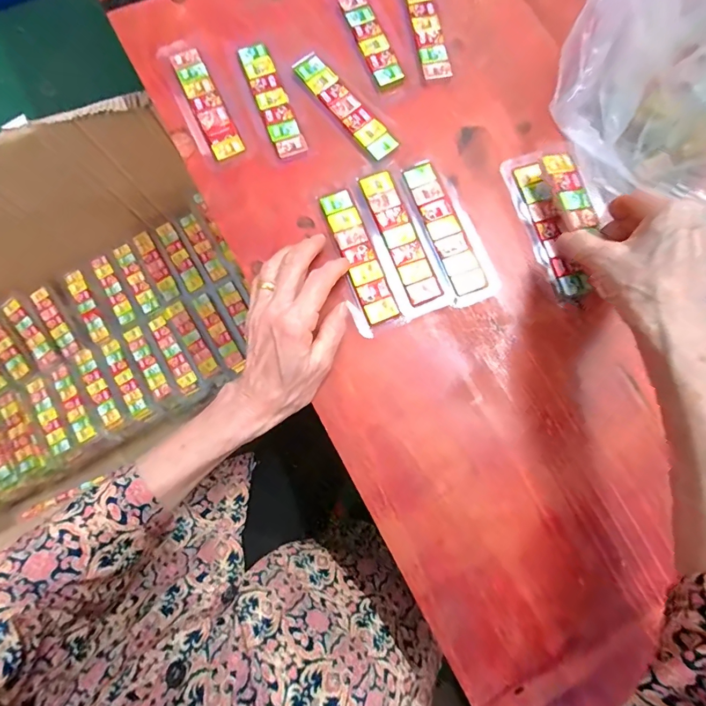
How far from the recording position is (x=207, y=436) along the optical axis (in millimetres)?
313

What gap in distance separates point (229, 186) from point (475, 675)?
419mm

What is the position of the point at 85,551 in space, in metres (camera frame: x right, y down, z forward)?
(-0.185, 0.137, 0.288)

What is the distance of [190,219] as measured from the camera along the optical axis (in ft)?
2.16

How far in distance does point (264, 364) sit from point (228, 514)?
0.638 ft

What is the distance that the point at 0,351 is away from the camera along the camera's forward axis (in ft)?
2.07

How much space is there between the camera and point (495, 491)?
1.039 ft

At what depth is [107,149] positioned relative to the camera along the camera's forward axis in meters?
0.51

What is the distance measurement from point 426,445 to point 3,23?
6.395ft

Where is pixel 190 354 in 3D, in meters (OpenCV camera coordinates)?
(-0.241, 0.003, 0.621)

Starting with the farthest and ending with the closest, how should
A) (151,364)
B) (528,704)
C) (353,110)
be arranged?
1. (151,364)
2. (353,110)
3. (528,704)

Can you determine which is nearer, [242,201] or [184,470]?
[184,470]

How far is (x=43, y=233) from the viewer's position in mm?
591

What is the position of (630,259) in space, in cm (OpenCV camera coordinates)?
(17.0, -5.7, 25.6)

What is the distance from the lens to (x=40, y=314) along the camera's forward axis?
2.112 ft

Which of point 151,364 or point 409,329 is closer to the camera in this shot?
point 409,329

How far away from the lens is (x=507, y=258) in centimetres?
35.3

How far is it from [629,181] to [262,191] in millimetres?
298

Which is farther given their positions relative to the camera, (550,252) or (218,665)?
(550,252)

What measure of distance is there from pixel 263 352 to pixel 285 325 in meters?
0.03

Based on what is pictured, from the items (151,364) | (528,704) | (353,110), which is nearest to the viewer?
(528,704)

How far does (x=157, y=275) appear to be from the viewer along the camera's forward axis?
648 mm

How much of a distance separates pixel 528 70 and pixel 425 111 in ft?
0.36
